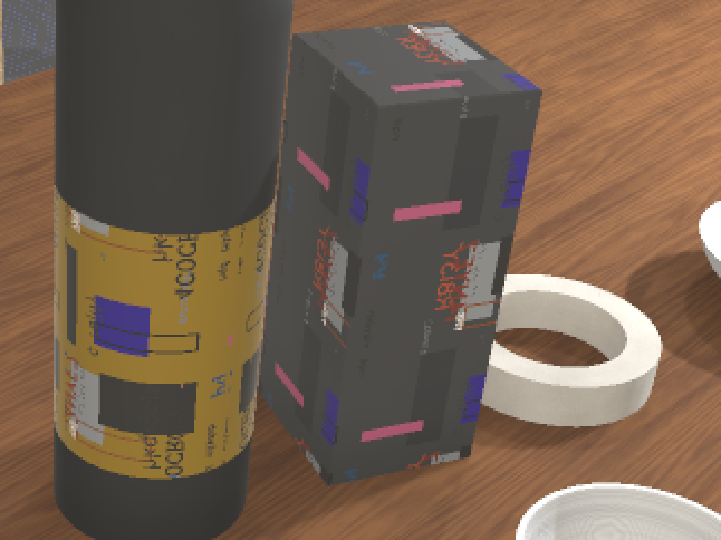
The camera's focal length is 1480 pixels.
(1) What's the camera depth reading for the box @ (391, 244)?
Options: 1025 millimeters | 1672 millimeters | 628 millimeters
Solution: 628 millimeters
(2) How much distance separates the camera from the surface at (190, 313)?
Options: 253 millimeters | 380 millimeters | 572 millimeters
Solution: 572 millimeters
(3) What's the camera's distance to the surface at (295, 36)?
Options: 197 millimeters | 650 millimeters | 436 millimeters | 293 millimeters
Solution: 650 millimeters
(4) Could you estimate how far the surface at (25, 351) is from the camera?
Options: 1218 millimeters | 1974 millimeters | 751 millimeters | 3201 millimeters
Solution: 751 millimeters
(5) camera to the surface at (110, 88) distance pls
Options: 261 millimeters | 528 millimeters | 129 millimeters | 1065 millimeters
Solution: 528 millimeters
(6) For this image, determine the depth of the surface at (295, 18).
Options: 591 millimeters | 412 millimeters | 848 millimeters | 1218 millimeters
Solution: 1218 millimeters
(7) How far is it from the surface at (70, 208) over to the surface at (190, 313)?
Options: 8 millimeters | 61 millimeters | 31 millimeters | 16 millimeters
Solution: 61 millimeters
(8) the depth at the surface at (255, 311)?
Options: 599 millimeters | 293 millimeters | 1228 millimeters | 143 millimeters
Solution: 599 millimeters
